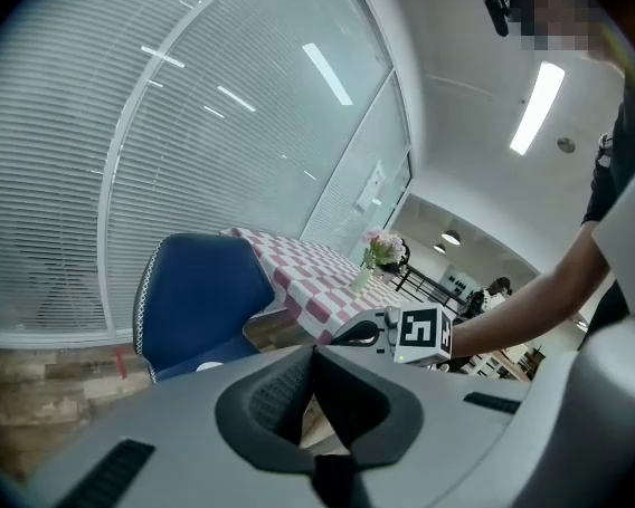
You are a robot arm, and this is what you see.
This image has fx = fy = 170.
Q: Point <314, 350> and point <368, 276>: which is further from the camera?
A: point <368, 276>
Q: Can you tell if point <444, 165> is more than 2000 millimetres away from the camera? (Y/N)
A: Y
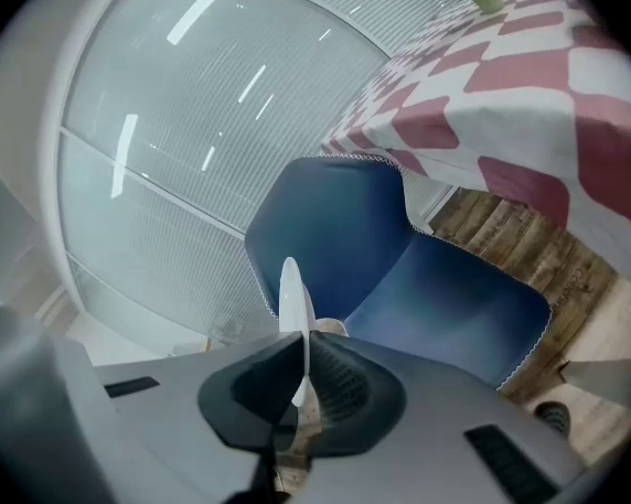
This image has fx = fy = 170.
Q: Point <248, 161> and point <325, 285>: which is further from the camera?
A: point <248, 161>
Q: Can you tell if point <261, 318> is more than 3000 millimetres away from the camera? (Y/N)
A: N
